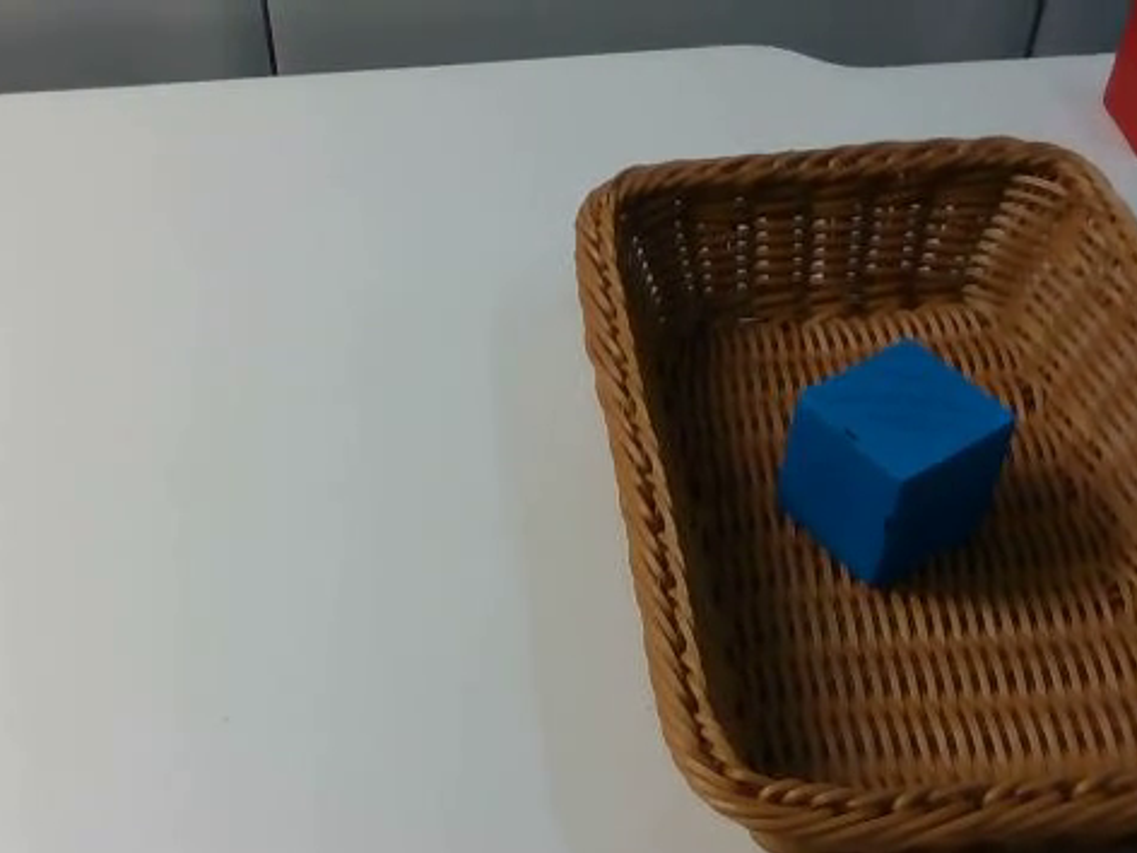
[request] Determine whether the blue cube is narrower than 20 centimeters.
[reply] yes
[request] Range to the blue cube? (in centimeters) Digits only.
[reply] 47.1
[request] How far off is the basket at (673, 651) from the blue cube at (892, 459)? (in centimeters) Digits only.
[reply] 10.6
